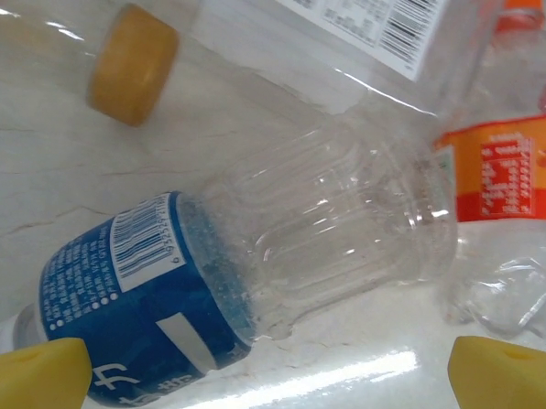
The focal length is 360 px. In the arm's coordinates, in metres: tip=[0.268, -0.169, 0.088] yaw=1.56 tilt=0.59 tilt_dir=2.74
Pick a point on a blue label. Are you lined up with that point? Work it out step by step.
Blue label: pixel (152, 297)
Where the gripper would land: (229, 312)
Error right in the picture ≈ -0.029 m
Error up in the picture ≈ 0.015 m
Picture right, in the arm's axes = (cos(yaw), sin(yaw)) = (cos(1.56), sin(1.56)) = (0.011, 1.000)
Picture up, in the arm's axes = (-sin(yaw), cos(yaw)) = (-1.000, 0.011)
Move = error right × picture right + error up × picture up = -0.029 × (0.011, 1.000) + 0.015 × (-1.000, 0.011) = (-0.015, -0.029) m
Target = tip + move = (0.268, -0.169) + (-0.015, -0.029) = (0.253, -0.198) m
Distance to move = √((-0.015)² + (-0.029)²) = 0.033 m
Lined up (within 0.02 m)? 0.033 ≥ 0.02, so no
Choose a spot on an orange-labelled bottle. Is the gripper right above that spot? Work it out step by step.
Orange-labelled bottle: pixel (505, 174)
Where the gripper would land: (229, 312)
Error right in the picture ≈ 0.100 m
Error up in the picture ≈ 0.056 m
Picture right, in the arm's axes = (cos(yaw), sin(yaw)) = (cos(1.56), sin(1.56)) = (0.011, 1.000)
Picture up, in the arm's axes = (-sin(yaw), cos(yaw)) = (-1.000, 0.011)
Move = error right × picture right + error up × picture up = 0.100 × (0.011, 1.000) + 0.056 × (-1.000, 0.011) = (-0.055, 0.101) m
Target = tip + move = (0.268, -0.169) + (-0.055, 0.101) = (0.213, -0.068) m
Distance to move = √((-0.055)² + 0.101²) = 0.115 m
Lined up (within 0.02 m)? 0.115 ≥ 0.02, so no
